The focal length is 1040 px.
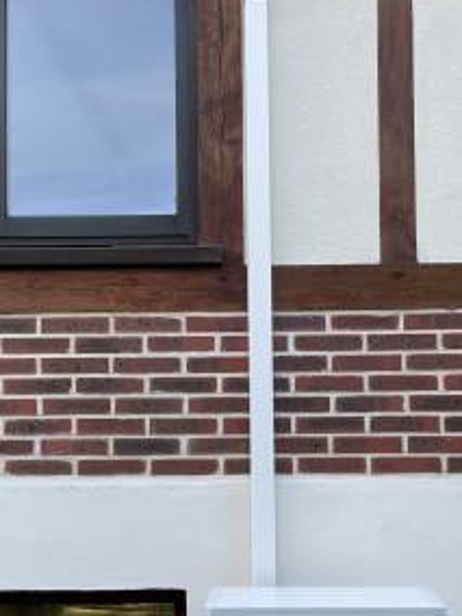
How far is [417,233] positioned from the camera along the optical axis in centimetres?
350

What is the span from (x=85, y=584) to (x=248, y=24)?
1932mm

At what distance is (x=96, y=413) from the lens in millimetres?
3472

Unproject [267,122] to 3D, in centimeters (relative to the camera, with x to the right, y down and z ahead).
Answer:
(12, -61, 348)

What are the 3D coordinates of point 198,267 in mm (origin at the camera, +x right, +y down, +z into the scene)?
(-110, -134, 3525)

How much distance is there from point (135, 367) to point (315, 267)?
69 centimetres

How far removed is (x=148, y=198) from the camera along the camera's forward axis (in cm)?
375

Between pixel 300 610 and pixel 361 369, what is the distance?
0.86 m

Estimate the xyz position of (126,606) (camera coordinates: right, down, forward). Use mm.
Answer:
(-358, 1027, 3549)

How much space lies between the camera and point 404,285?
3486 millimetres

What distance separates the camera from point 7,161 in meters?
3.75

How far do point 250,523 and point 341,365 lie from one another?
60cm

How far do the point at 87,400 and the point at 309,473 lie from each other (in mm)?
777

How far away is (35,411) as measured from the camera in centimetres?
348

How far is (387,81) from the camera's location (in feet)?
11.6

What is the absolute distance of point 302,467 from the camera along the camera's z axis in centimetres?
343

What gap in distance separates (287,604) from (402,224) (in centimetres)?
131

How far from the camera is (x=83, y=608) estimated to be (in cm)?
355
